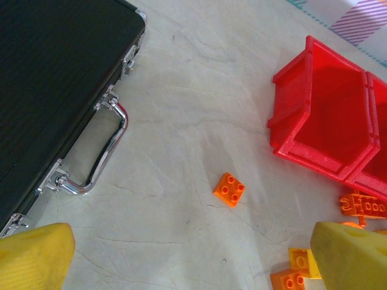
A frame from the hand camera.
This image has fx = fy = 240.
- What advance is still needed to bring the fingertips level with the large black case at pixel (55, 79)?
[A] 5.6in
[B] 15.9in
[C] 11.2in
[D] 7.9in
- [A]
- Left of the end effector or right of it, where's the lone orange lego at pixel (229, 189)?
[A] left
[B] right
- [B]
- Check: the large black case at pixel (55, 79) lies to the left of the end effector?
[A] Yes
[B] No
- [A]
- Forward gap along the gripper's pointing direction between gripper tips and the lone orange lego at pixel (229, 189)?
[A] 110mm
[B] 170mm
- [B]
